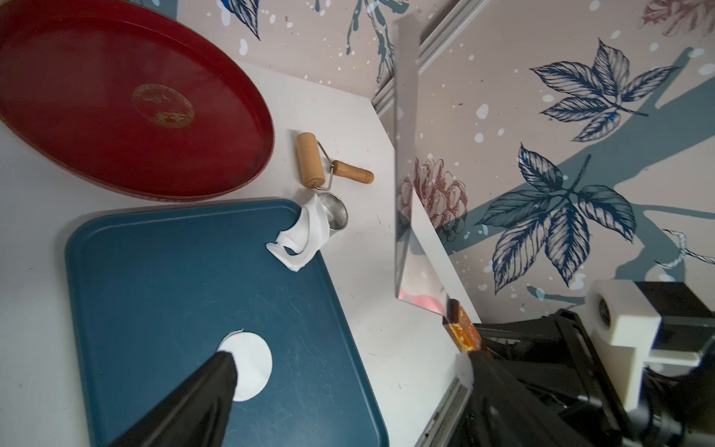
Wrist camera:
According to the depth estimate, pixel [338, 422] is 31.9cm from the camera.
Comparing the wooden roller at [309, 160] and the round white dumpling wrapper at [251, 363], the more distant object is the wooden roller.
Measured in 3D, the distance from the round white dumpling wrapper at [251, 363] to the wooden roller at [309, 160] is 30.3cm.
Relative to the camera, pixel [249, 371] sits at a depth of 27.8cm.
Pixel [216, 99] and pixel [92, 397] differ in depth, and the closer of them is pixel [92, 397].
